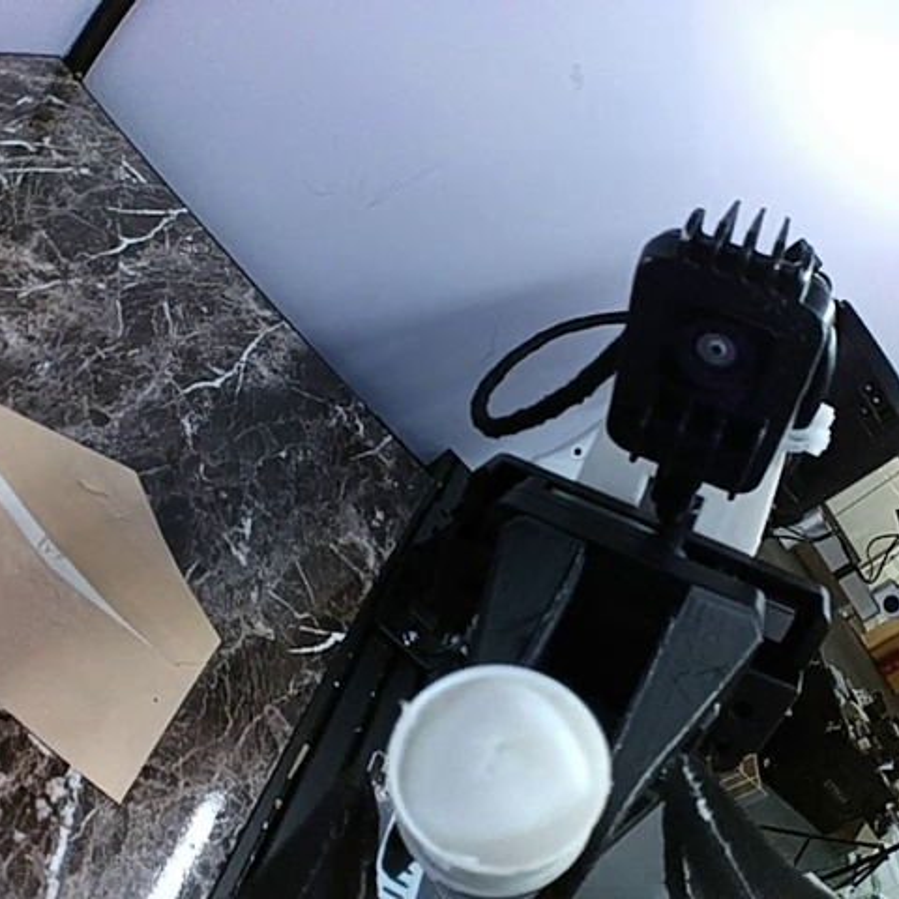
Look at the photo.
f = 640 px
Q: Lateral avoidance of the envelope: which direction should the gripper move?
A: Right.
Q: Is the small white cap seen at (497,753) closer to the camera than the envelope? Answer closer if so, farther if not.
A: Closer.
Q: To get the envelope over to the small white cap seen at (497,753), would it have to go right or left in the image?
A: Right.
